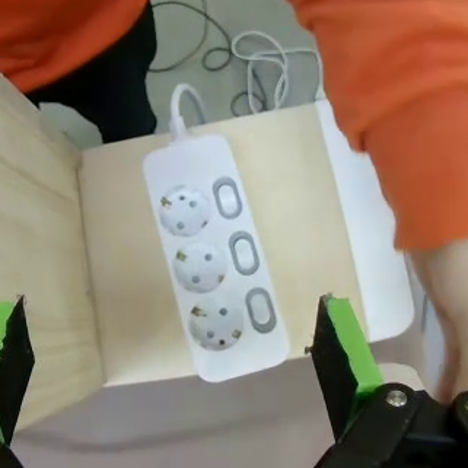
[request] the white power strip how wide
[reply] 6.6 centimetres
[request] How long is the white power strip, measured along its longest visible side?
[reply] 17.8 centimetres
[request] Looking at this photo, what's the depth of the white power strip?
[reply] 36.1 centimetres
